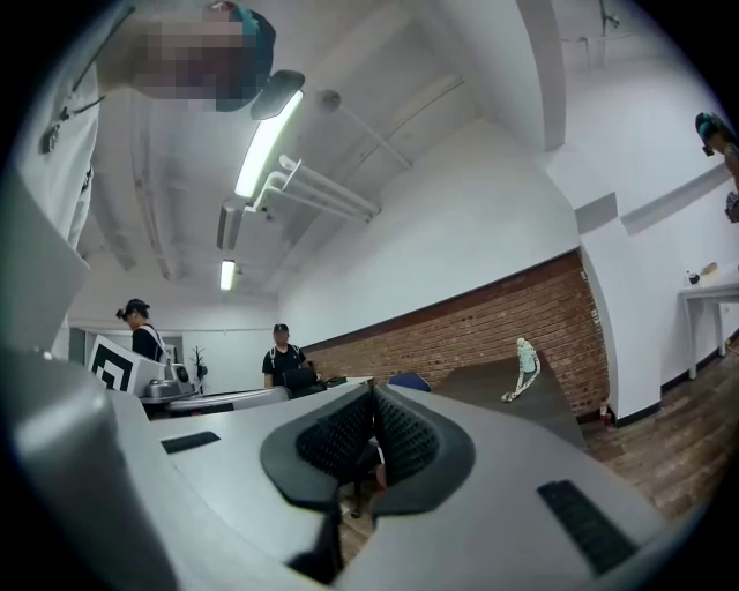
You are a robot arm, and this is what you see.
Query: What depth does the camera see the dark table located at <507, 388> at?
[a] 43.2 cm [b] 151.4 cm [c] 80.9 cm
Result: [c] 80.9 cm
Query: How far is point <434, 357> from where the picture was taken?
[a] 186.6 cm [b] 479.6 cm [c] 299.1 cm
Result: [a] 186.6 cm
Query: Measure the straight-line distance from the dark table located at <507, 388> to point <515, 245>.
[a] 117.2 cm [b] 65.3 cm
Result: [a] 117.2 cm
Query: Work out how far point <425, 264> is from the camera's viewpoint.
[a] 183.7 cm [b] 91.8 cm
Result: [a] 183.7 cm
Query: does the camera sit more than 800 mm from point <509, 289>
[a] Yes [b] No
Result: [a] Yes
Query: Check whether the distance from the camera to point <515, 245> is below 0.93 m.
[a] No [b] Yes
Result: [a] No
